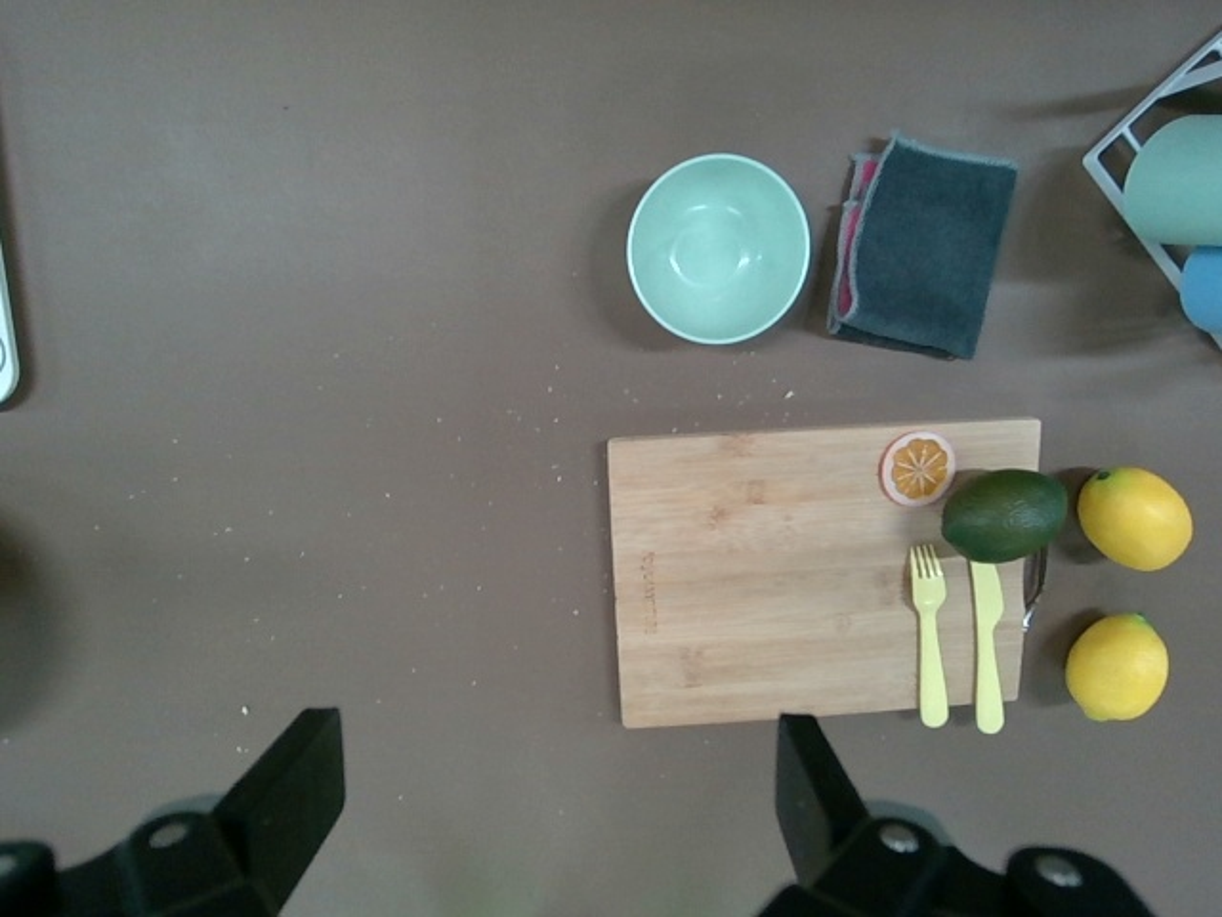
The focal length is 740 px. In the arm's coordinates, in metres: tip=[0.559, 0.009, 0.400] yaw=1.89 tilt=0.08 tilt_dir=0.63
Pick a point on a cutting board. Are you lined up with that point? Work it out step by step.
Cutting board: pixel (760, 545)
Where the gripper would land: (582, 436)
Offset right in the picture ≈ 0.137 m
Offset up in the picture ≈ -0.084 m
Picture right, in the arm's axes = (cos(yaw), sin(yaw)) = (cos(1.89), sin(1.89)) = (-0.314, 0.949)
Picture up, in the arm's axes = (-sin(yaw), cos(yaw)) = (-0.949, -0.314)
Move = offset right × picture right + offset up × picture up = 0.137 × (-0.314, 0.949) + (-0.084) × (-0.949, -0.314) = (0.037, 0.156) m
New position = tip + move = (0.559, 0.009) + (0.037, 0.156) = (0.596, 0.165) m
Length of the move = √(0.037² + 0.156²) = 0.160 m
Lined up (within 0.02 m)? 0.160 ≥ 0.02, so no
